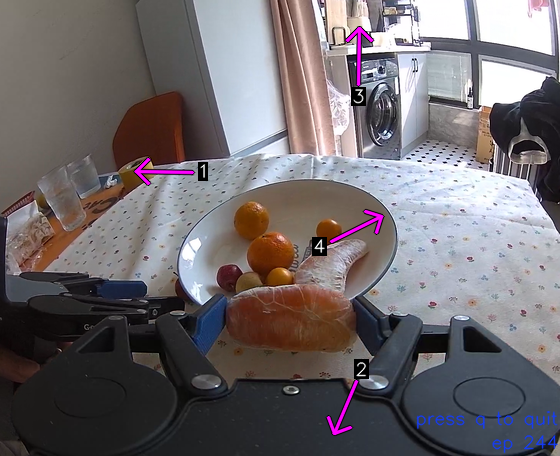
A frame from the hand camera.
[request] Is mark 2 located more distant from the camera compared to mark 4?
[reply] No.
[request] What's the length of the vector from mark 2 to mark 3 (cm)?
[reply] 222.2 centimeters.
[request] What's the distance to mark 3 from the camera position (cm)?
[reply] 162.1 centimeters.
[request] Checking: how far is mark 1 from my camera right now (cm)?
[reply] 54.6 centimeters.
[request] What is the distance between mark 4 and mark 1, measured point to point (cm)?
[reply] 50.4 centimeters.
